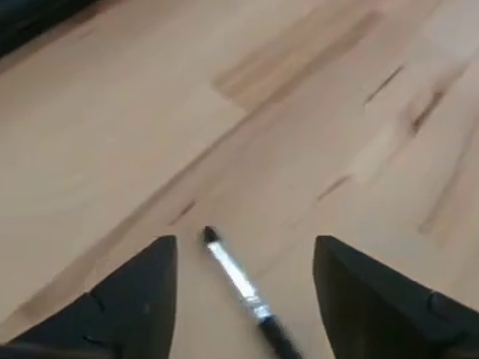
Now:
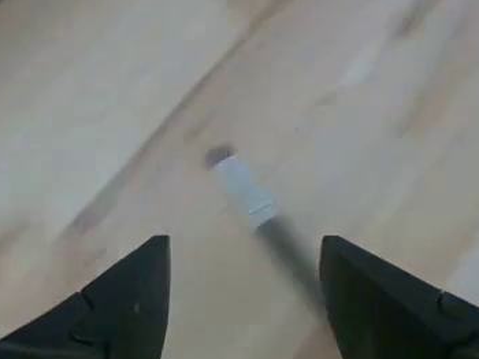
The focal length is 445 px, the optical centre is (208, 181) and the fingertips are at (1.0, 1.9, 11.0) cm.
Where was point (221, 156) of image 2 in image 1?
[210, 238]
